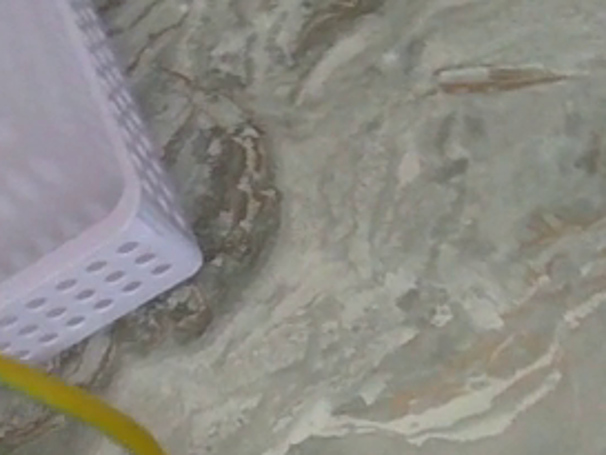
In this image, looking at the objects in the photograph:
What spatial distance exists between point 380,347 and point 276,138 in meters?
0.108

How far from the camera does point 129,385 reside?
0.369m

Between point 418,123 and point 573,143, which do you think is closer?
point 573,143

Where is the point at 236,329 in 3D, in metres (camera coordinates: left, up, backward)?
(0.029, -0.043, -0.363)

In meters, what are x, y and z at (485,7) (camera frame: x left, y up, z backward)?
(-0.075, 0.093, -0.382)

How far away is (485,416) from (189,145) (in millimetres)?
179

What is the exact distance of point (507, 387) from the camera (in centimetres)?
32.3

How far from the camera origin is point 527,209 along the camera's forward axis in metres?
0.345

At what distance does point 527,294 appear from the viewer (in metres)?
0.333

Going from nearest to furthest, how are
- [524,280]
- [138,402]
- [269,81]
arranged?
[524,280] < [138,402] < [269,81]

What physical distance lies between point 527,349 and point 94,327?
178 millimetres

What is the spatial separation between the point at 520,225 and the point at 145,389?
0.166 m

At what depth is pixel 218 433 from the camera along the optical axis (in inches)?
13.73

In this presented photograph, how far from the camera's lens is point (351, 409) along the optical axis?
1.104 feet

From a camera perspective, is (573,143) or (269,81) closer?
(573,143)

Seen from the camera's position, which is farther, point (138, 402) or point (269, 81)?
point (269, 81)

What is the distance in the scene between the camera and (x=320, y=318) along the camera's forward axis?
354mm

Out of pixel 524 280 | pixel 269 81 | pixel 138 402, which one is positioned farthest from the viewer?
pixel 269 81

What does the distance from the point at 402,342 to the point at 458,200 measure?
0.061 metres

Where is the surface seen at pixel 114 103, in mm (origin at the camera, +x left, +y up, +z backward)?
(74, 49, -335)

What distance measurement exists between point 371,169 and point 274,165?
0.145 ft

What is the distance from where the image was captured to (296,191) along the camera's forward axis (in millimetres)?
378

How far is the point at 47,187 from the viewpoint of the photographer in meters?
0.419
